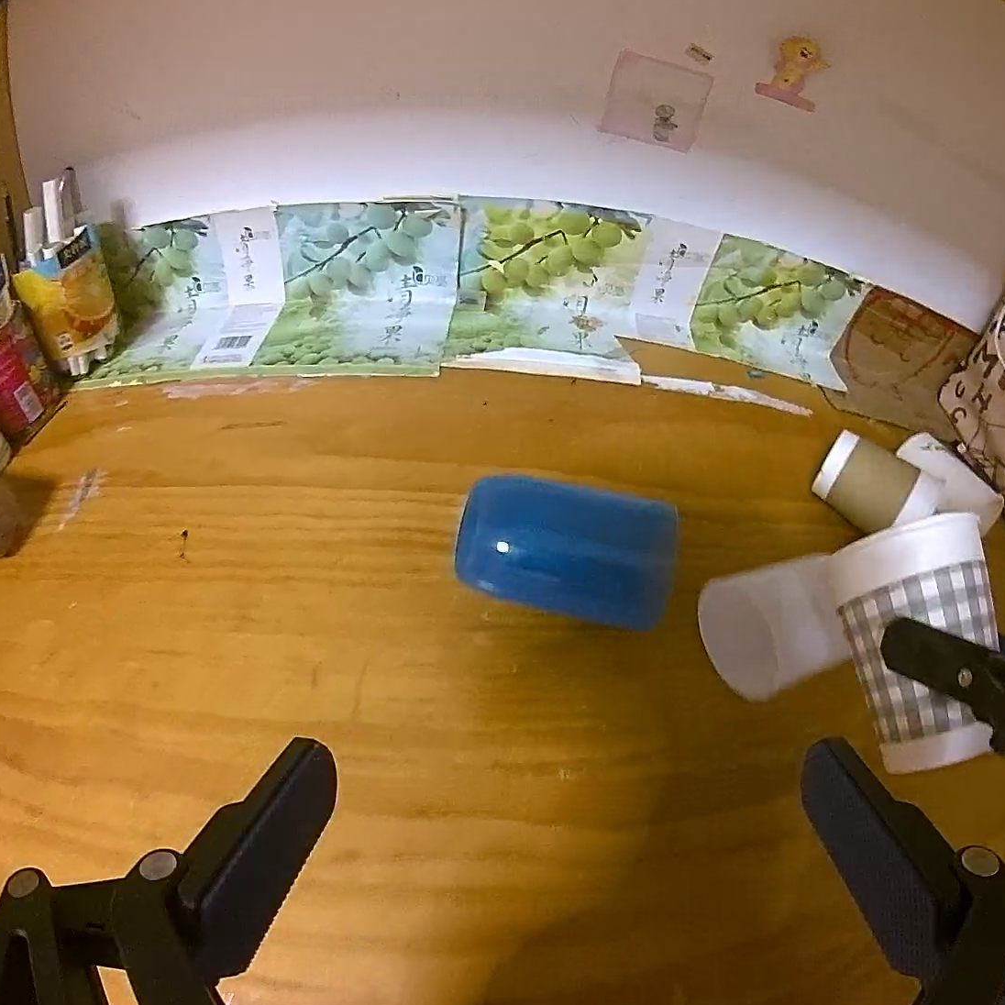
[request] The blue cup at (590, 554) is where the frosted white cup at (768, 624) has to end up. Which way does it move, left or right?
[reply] left
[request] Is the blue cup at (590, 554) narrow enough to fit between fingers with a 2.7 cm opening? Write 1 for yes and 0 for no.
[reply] 0
